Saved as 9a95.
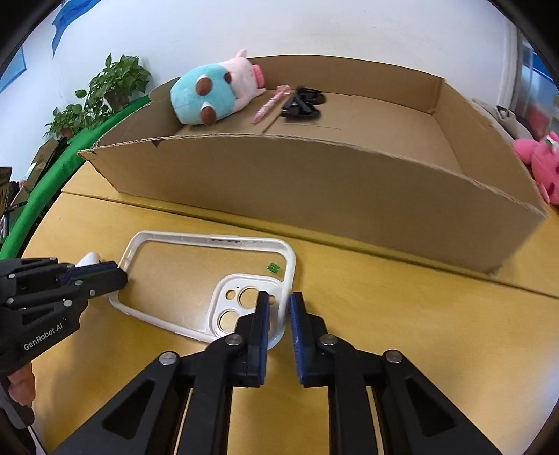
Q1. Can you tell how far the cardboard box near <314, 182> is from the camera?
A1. 108 mm

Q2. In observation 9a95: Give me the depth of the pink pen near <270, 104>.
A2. 283 mm

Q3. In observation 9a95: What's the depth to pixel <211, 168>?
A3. 124 mm

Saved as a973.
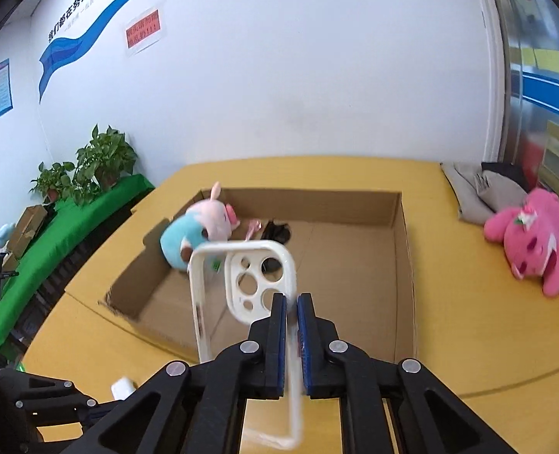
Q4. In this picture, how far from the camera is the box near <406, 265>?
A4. 286 mm

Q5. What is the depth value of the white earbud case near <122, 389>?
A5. 224 mm

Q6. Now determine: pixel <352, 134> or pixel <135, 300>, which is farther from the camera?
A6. pixel <352, 134>

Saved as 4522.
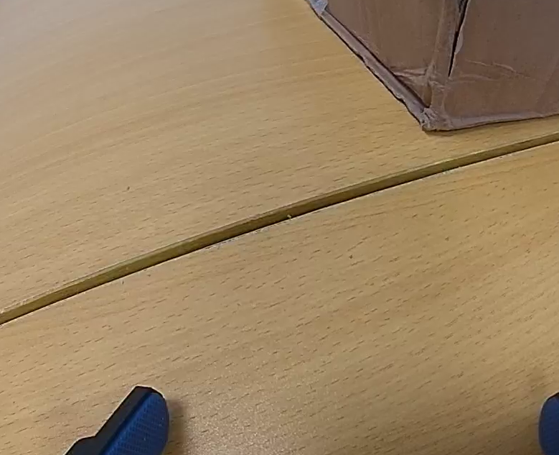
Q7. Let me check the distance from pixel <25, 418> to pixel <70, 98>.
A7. 180 mm

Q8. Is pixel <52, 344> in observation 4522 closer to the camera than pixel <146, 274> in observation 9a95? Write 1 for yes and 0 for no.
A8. 1

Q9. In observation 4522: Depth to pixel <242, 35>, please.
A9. 249 mm

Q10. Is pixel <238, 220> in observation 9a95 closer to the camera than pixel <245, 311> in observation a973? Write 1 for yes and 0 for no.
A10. 0

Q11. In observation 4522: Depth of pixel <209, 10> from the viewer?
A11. 283 mm

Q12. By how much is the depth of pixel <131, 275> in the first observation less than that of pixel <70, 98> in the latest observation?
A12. 75 mm

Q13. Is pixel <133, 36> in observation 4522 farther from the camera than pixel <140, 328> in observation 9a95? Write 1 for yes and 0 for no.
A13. 1

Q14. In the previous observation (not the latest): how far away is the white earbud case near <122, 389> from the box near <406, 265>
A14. 446 mm

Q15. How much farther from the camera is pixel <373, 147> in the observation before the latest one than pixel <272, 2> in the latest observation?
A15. 502 mm

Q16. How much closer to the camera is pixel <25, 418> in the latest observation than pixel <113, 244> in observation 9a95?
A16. 64 mm

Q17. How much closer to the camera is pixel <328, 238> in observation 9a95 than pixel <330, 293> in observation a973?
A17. 198 mm

